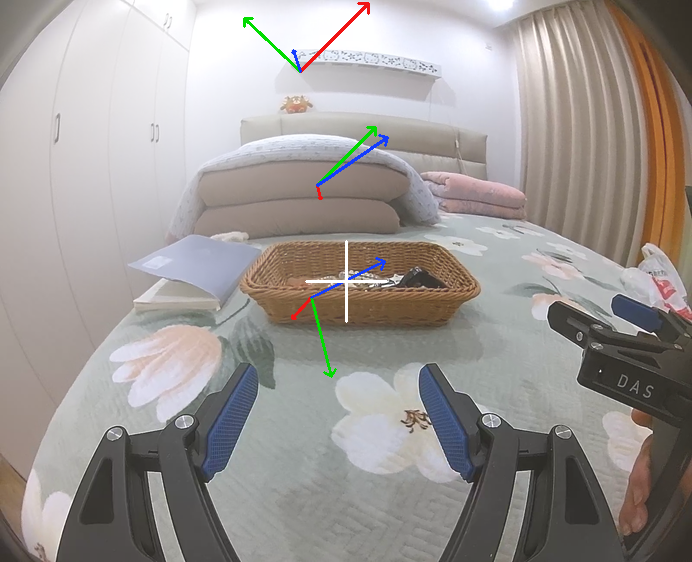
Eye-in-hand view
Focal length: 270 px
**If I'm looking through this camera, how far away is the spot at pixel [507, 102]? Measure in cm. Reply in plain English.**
Looks like 163.8 centimetres.

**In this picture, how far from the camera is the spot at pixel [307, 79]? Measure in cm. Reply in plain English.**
Estimated at 152.5 centimetres.

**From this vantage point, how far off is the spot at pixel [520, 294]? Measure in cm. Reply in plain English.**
Close to 41.4 centimetres.

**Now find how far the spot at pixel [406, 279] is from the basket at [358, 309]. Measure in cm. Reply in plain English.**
Just about 7.5 centimetres.

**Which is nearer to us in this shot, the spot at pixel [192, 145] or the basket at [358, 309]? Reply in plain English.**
The basket at [358, 309] is in front.

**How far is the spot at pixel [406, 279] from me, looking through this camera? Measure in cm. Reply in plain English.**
Roughly 33.0 centimetres from the viewpoint.

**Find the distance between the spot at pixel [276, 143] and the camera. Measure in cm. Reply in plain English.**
Somewhere near 67.0 centimetres.

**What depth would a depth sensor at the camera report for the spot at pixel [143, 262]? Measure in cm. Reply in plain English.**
Estimated at 35.7 centimetres.

